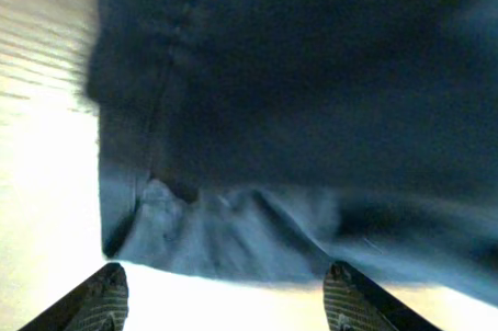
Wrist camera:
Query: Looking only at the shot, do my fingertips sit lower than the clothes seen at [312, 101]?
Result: Yes.
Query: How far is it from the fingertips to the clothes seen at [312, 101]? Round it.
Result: About 7cm straight-line.
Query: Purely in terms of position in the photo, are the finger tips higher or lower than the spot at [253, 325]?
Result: The finger tips are higher in the photo.
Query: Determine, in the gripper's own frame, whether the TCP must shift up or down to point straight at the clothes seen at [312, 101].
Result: Move the gripper up.
